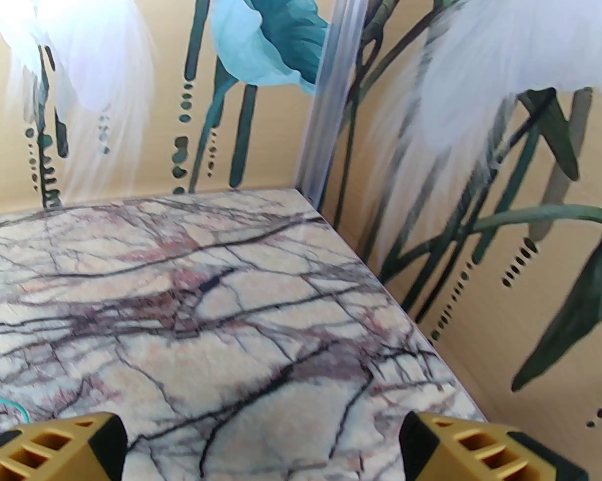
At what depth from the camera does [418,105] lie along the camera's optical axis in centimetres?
35.5

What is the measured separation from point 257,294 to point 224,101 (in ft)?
0.888

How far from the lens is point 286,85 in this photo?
0.446 meters

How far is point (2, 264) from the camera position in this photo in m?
0.242

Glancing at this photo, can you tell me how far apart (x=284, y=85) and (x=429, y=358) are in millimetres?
400

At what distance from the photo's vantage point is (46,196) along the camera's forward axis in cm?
35.6

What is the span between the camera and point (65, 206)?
35.1cm

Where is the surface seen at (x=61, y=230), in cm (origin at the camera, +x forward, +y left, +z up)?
(31.2, 27.6, 1.3)

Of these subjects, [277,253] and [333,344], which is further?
[277,253]

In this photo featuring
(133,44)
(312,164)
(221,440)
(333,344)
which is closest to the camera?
(221,440)

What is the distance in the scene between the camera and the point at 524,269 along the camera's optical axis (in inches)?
10.37

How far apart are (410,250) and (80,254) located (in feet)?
1.255

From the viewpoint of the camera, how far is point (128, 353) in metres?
0.222

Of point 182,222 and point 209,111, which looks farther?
point 209,111

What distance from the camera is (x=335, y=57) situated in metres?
0.436

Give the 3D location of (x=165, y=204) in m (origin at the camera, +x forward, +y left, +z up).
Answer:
(0.405, 0.174, 0.047)

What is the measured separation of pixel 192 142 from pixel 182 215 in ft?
0.371

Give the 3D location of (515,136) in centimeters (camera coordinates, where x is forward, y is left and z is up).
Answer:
(25.5, -21.1, 10.0)

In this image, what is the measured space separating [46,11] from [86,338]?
1.235ft

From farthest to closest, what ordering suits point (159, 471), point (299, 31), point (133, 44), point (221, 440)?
point (299, 31), point (133, 44), point (221, 440), point (159, 471)

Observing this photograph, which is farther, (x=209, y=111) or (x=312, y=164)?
(x=312, y=164)

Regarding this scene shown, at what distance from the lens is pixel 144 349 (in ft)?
0.755

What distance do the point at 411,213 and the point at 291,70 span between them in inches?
10.25
